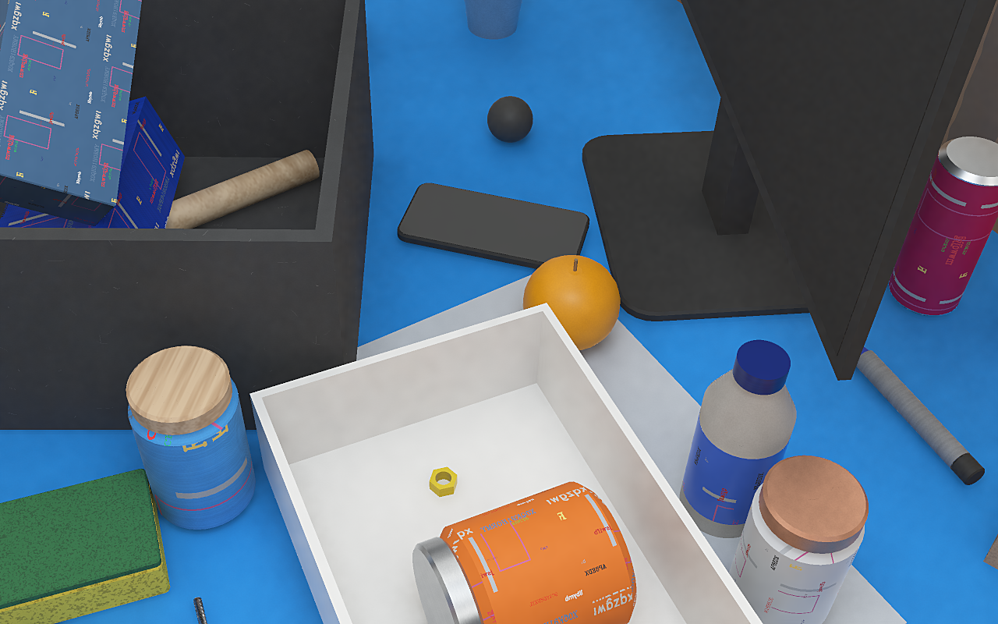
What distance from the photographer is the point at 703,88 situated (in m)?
1.064

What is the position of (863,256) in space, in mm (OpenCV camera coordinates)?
(194, -30, 607)

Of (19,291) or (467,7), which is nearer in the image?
(19,291)

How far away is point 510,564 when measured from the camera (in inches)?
23.50

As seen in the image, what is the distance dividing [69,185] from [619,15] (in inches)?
24.41

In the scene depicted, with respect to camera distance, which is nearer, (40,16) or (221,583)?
(221,583)

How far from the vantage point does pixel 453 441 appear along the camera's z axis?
758 millimetres

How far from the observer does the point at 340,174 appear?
0.691 metres

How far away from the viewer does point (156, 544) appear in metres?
0.661

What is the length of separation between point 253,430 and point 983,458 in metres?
0.493

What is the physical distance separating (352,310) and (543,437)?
0.156 metres

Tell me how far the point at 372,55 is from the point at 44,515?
1.866 ft

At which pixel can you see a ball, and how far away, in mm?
(510, 119), 967 mm

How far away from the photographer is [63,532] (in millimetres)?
665

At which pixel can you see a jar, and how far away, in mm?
(800, 540), 600 mm

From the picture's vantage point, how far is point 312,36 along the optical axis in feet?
2.889

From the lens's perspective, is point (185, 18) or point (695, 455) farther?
point (185, 18)

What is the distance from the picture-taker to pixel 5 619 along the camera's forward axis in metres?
0.643

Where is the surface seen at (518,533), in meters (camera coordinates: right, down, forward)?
(0.011, 0.118, 0.609)
